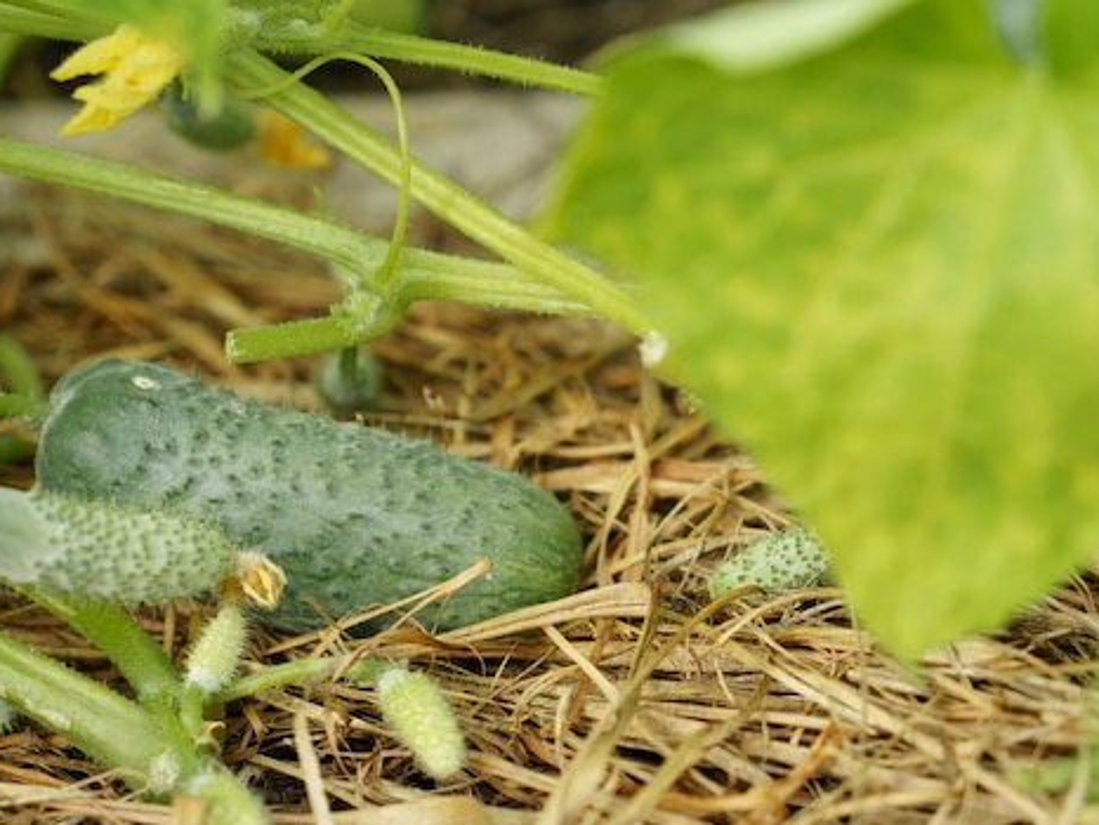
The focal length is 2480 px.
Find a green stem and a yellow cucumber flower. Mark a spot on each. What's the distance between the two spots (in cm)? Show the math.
Green stem: pixel (435, 189), depth ≈ 53.8 cm
Yellow cucumber flower: pixel (121, 76), depth ≈ 50.3 cm
Offset across the image ≈ 6.6 cm
Depth offset = 53.8 - 50.3 = 3.5 cm
Straight-line distance = sqrt(offset across the image^2 + depth offset^2) = sqrt(6.6^2 + 3.5^2) = 7.5 cm
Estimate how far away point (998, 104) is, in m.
0.414
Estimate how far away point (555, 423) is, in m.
0.613
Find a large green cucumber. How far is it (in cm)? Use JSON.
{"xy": [310, 493], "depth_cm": 54.3}
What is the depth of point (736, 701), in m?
0.496
